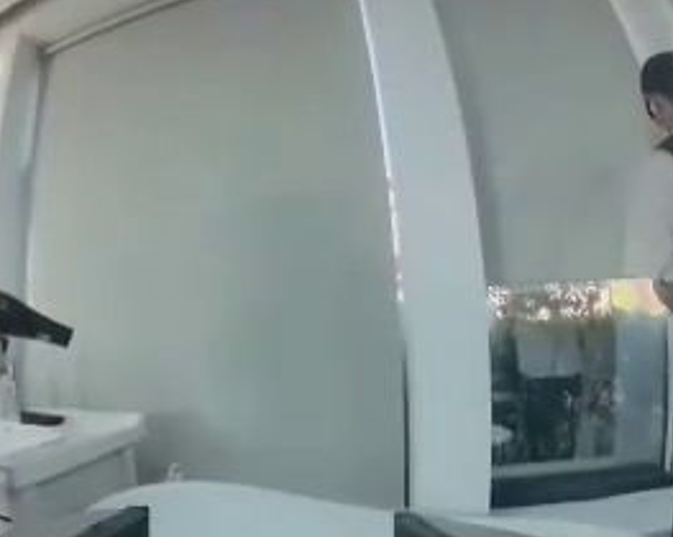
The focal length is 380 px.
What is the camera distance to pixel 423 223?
3.573 feet

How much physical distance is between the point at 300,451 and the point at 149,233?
3.051 ft

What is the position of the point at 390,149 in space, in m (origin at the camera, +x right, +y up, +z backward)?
(0.165, 0.360, -1.171)

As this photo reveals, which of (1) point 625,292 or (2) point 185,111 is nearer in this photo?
(1) point 625,292

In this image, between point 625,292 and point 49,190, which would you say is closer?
point 625,292

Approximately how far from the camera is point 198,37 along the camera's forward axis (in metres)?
1.420

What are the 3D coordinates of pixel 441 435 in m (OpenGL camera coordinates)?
(0.294, -0.446, -0.981)

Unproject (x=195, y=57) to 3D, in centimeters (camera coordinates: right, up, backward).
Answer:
(-53.3, 85.8, -140.4)

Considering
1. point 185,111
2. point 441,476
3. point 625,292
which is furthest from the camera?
point 185,111

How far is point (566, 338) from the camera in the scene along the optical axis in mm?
1282

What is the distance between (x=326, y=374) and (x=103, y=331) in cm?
84.3

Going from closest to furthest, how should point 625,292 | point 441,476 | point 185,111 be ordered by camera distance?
point 441,476 → point 625,292 → point 185,111

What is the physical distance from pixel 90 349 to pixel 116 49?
1.310 meters

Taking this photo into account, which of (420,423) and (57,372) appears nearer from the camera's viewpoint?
(420,423)

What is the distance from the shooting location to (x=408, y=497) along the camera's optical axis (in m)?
1.101

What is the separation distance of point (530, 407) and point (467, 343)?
49.9 cm

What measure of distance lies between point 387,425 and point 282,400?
34.3 cm

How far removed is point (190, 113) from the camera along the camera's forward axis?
53.68 inches

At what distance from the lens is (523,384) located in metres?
1.270

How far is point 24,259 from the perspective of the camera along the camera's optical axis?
4.381ft

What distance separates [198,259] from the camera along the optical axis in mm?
1269

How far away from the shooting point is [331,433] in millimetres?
1147

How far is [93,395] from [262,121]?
119.3 cm
